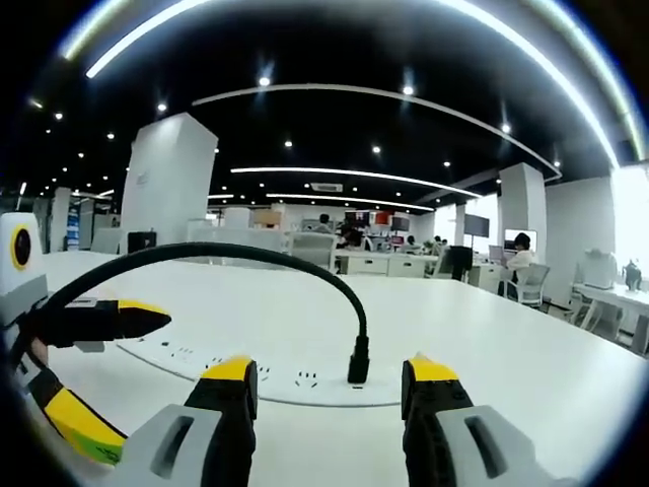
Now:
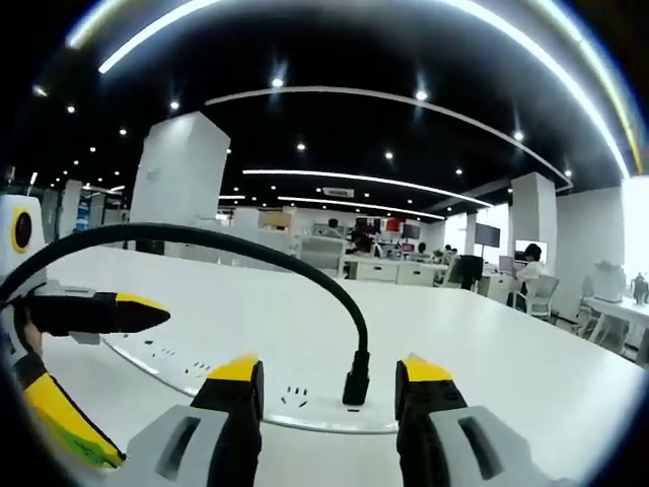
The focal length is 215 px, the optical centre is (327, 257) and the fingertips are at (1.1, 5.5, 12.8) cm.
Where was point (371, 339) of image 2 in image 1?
[369, 327]
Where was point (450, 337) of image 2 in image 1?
[443, 325]
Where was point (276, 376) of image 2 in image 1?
[286, 364]
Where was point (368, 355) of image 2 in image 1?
[367, 339]
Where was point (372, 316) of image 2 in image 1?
[368, 307]
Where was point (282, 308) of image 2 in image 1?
[284, 304]
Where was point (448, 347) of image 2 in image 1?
[442, 334]
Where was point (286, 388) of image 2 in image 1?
[298, 373]
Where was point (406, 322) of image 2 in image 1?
[400, 312]
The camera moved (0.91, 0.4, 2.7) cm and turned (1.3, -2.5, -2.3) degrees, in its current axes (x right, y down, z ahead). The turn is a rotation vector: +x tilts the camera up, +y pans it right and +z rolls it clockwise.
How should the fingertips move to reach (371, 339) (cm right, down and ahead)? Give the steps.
In image 1: (369, 327)
Lens distortion: small
With the camera's turn undone = (369, 327) rotated by (-1.3, 2.5, 2.3) degrees = (376, 335)
Shift in x = 376 - 371 = 5 px, too small to triangulate
Depth by eye ≈ 26.7 cm
Right of the camera ≈ 5.9 cm
Down from the camera ≈ 10.9 cm
Offset = (right, down, depth) - fingertips = (5.9, 10.9, 26.7) - (1.1, 5.5, 12.8) = (4.8, 5.4, 13.9) cm
Would the fingertips close on that exact spot? no
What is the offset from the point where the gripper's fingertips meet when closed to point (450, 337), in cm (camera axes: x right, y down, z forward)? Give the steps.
In image 1: (443, 325)
Lens distortion: too large to triangulate
Depth by eye ≈ 27.4 cm
Right of the camera ≈ 19.0 cm
Down from the camera ≈ 12.3 cm
Offset = (right, down, depth) - fingertips = (19.0, 12.3, 27.4) - (1.1, 5.5, 12.8) = (17.9, 6.8, 14.6) cm
Would the fingertips close on that exact spot? no
